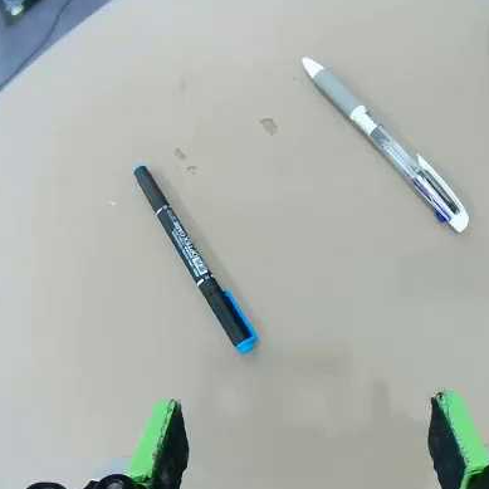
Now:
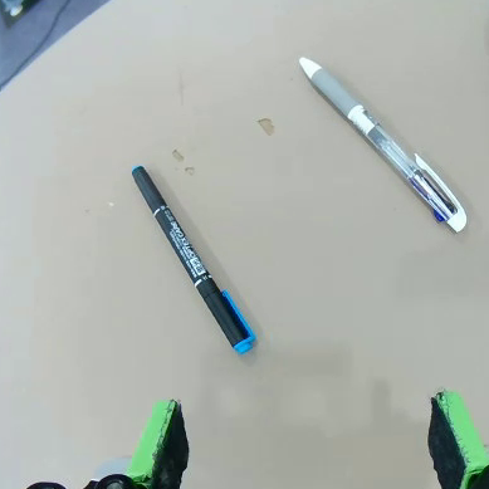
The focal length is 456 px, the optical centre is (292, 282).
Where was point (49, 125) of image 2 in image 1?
[51, 124]
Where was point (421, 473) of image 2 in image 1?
[421, 473]
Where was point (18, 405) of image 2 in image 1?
[19, 404]
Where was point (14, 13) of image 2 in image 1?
[15, 12]
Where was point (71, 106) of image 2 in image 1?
[72, 105]
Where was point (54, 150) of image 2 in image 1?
[56, 149]
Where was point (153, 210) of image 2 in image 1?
[156, 209]
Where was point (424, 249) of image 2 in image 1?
[426, 249]
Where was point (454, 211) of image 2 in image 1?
[456, 212]
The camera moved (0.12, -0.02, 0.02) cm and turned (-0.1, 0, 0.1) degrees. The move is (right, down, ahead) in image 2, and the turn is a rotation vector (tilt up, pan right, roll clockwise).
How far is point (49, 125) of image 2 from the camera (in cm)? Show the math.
Same point in image 1: (51, 124)
Lens distortion: too large to triangulate
Estimated depth ≈ 29.6 cm
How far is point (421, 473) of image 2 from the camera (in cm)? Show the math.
Same point in image 1: (421, 473)
Lens distortion: too large to triangulate
Estimated depth ≈ 22.9 cm
